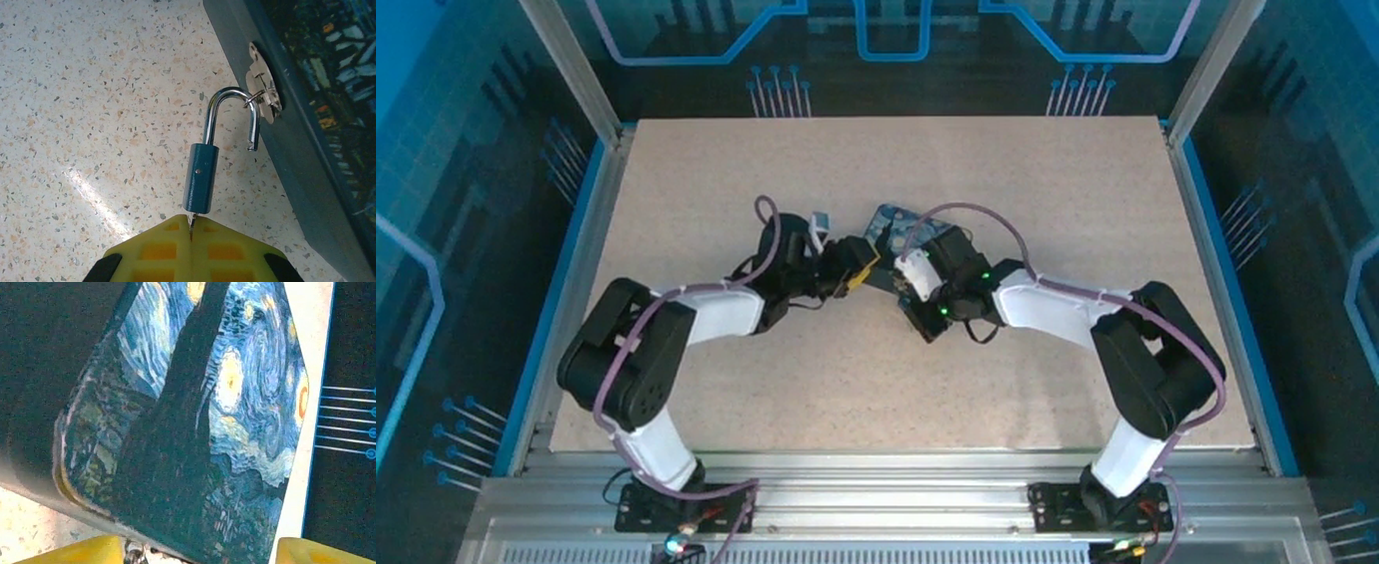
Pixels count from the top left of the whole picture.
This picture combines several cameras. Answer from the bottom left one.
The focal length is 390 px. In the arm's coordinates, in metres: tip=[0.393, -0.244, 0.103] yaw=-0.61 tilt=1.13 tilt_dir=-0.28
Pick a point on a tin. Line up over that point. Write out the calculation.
Tin: at (203, 375)
Going straight down, the gripper lands at: (142, 541)
Offset right in the image ~ 0.031 m
Offset up in the image ~ 0.041 m
Image right, in the arm's axes = (cos(yaw), sin(yaw)) = (cos(-0.61), sin(-0.61)) = (0.820, -0.573)
Image up, in the arm's axes = (-sin(yaw), cos(yaw)) = (0.573, 0.820)
Move = offset right * image right + offset up * image up = 0.031 * (0.820, -0.573) + 0.041 * (0.573, 0.820) = (0.049, 0.016) m
New position = tip + move = (0.393, -0.244) + (0.049, 0.016) = (0.442, -0.228) m
Distance to move = sqrt(0.049**2 + 0.016**2) = 0.052 m
Lined up before the move (within 0.02 m)? 0.052 >= 0.02, so no
